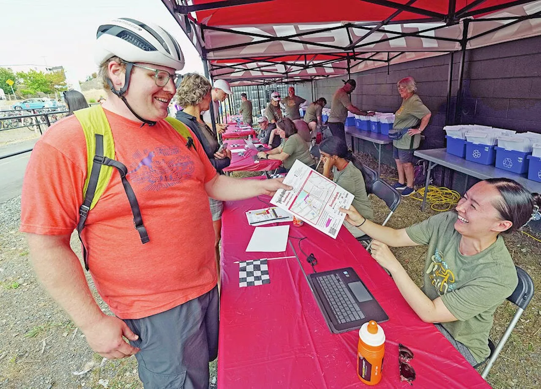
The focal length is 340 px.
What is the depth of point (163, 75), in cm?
100.6
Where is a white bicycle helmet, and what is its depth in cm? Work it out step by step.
Position in the image: (137, 43)
Edge pixels: (96, 36), (181, 52)
Span in the image = sqrt((181 - 96)^2 + (52 - 36)^2) = 86 px
Physical span: about 24.4 cm
Distance = focal length * physical span / span in the image = 340 * 24.4 / 86 = 96.5 cm
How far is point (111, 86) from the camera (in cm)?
98.2
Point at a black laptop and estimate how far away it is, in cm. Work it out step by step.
Position in the image: (345, 299)
Edge pixels: (310, 274), (378, 322)
Span in the image = sqrt((378 - 310)^2 + (322 - 274)^2) = 83 px
Physical span: about 30.1 cm
Distance = focal length * physical span / span in the image = 340 * 30.1 / 83 = 123.3 cm
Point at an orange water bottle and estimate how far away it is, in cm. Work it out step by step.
Position in the image: (370, 352)
Edge pixels: (369, 384), (372, 320)
Span in the image = sqrt((372 - 369)^2 + (384 - 320)^2) = 64 px
Physical span: about 16.9 cm
Distance = focal length * physical span / span in the image = 340 * 16.9 / 64 = 89.8 cm
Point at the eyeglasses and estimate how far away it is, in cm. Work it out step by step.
Position in the image: (162, 76)
Edge pixels: (125, 63), (180, 82)
Span in the image = sqrt((180 - 125)^2 + (82 - 63)^2) = 58 px
Physical span: about 17.2 cm
Distance = focal length * physical span / span in the image = 340 * 17.2 / 58 = 100.8 cm
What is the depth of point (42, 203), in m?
0.85
